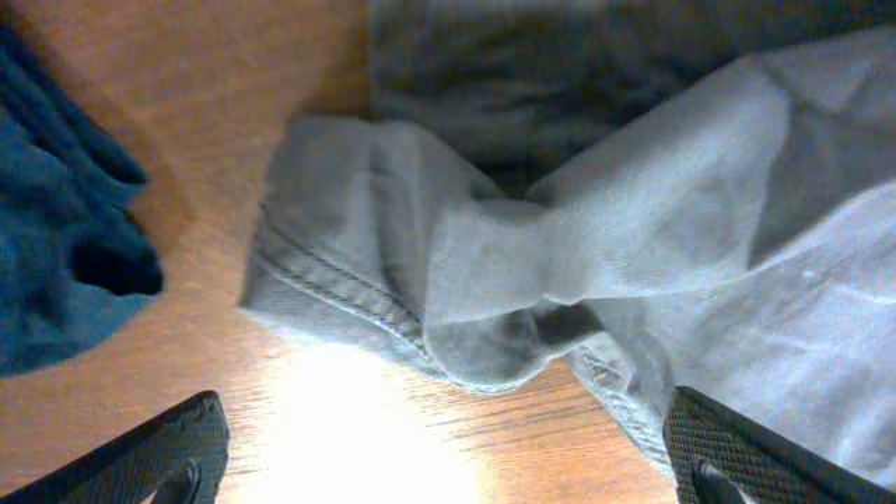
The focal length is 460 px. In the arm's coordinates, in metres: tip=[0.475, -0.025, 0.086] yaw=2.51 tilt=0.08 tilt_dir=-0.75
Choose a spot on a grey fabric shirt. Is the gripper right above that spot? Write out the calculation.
Grey fabric shirt: at (682, 265)
Where the gripper would land: (460, 296)
Error right in the image ≈ 0.069 m
Error up in the image ≈ 0.007 m
Image right, in the arm's axes = (cos(yaw), sin(yaw)) = (cos(2.51), sin(2.51)) = (-0.807, 0.590)
Image up, in the arm's axes = (-sin(yaw), cos(yaw)) = (-0.590, -0.807)
Move = error right · image right + error up · image up = 0.069 · (-0.807, 0.590) + 0.007 · (-0.590, -0.807) = (-0.060, 0.035) m
New position = tip + move = (0.475, -0.025) + (-0.060, 0.035) = (0.415, 0.010) m
Length of the move = √((-0.060)² + 0.035²) = 0.069 m
Lined up (within 0.02 m)? 0.069 ≥ 0.02, so no
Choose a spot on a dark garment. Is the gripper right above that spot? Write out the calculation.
Dark garment: at (79, 263)
Where the gripper would land: (460, 296)
Error right in the image ≈ -0.142 m
Error up in the image ≈ -0.005 m (as if seen from straight overhead; perspective puts the point's pixel above the landing spot)
Image right, in the arm's axes = (cos(yaw), sin(yaw)) = (cos(2.51), sin(2.51)) = (-0.807, 0.590)
Image up, in the arm's axes = (-sin(yaw), cos(yaw)) = (-0.590, -0.807)
Move = error right · image right + error up · image up = -0.142 · (-0.807, 0.590) + (-0.005) · (-0.590, -0.807) = (0.118, -0.080) m
New position = tip + move = (0.475, -0.025) + (0.118, -0.080) = (0.593, -0.105) m
Length of the move = √(0.118² + (-0.080)²) = 0.143 m
Lined up (within 0.02 m)? 0.143 ≥ 0.02, so no
